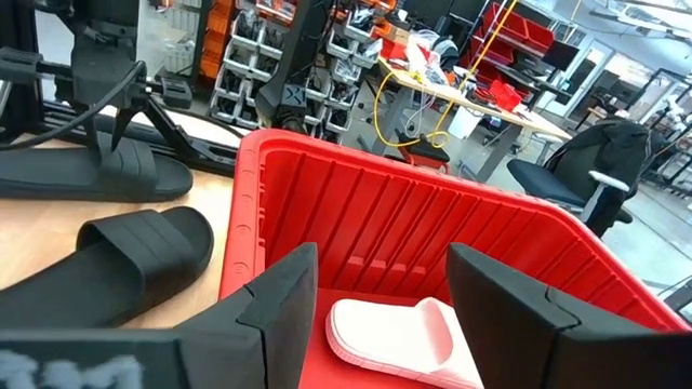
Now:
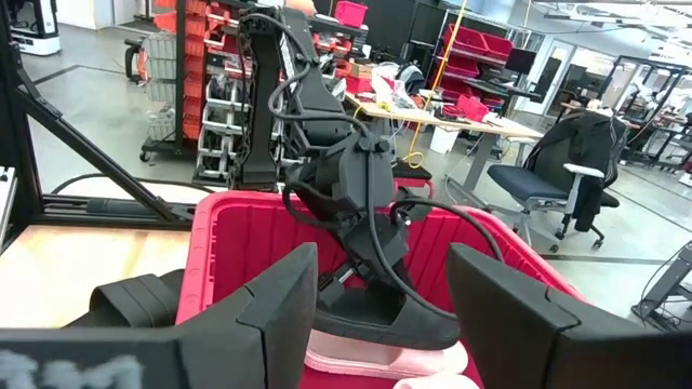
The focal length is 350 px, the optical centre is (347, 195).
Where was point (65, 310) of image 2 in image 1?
[57, 242]
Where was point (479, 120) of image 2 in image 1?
[509, 110]
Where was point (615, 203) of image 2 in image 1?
[629, 219]
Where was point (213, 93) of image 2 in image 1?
[239, 30]
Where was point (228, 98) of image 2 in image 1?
[255, 39]
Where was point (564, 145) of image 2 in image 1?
[593, 151]
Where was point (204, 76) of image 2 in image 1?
[232, 10]
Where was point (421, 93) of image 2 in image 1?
[455, 70]
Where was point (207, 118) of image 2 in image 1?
[229, 56]
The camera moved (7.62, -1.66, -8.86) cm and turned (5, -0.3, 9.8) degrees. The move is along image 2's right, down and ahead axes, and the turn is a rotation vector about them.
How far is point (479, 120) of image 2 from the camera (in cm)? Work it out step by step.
Same point in image 1: (509, 110)
Lens distortion: small
Without the rotation = (509, 110) rotated by (-5, 0.3, -9.8) degrees = (494, 116)
Disparity in x = 494 - 479 = 15 px
Pixels from centre = 494 - 347 = 147 px
Depth = (focal length · move right - pixels from centre · move ahead) / disparity = (350 · 7.62 - 147 · (-8.86)) / 15 = (2667 - (-1302.42)) / 15 = 3969.42 / 15 = 264.6 cm
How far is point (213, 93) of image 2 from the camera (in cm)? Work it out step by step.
Same point in image 1: (239, 30)
Lens distortion: small
Without the rotation = (239, 30) rotated by (-5, 0.3, -9.8) degrees = (222, 86)
Disparity in x = 222 - 213 = 9 px, too small to triangulate
Depth by eye ≈ 195.9 cm
